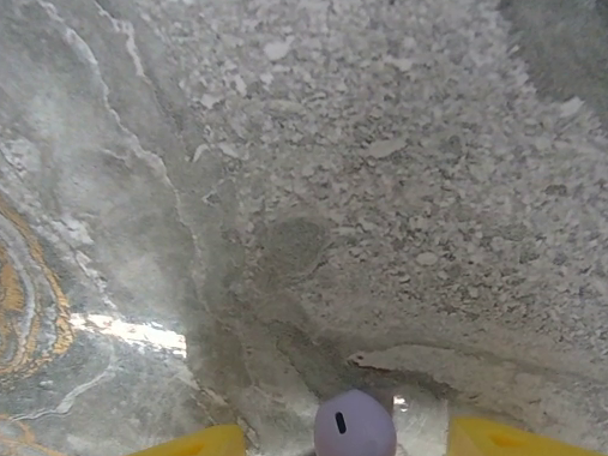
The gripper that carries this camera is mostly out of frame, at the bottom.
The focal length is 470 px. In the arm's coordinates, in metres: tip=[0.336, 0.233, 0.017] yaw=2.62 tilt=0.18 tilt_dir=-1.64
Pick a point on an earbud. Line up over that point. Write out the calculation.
Earbud: pixel (354, 436)
Going straight down, the gripper lands at: (346, 443)
Gap right in the picture ≈ 0.002 m
Gap up in the picture ≈ 0.007 m
Picture right, in the arm's axes = (cos(yaw), sin(yaw)) = (cos(2.62), sin(2.62)) = (-0.867, 0.498)
Picture up, in the arm's axes = (-sin(yaw), cos(yaw)) = (-0.498, -0.867)
Move = gap right × picture right + gap up × picture up = 0.002 × (-0.867, 0.498) + 0.007 × (-0.498, -0.867) = (-0.005, -0.005) m
New position = tip + move = (0.336, 0.233) + (-0.005, -0.005) = (0.331, 0.228) m
Length of the move = √((-0.005)² + (-0.005)²) = 0.007 m
Lined up before moving (within 0.02 m)? 0.007 < 0.02, so yes
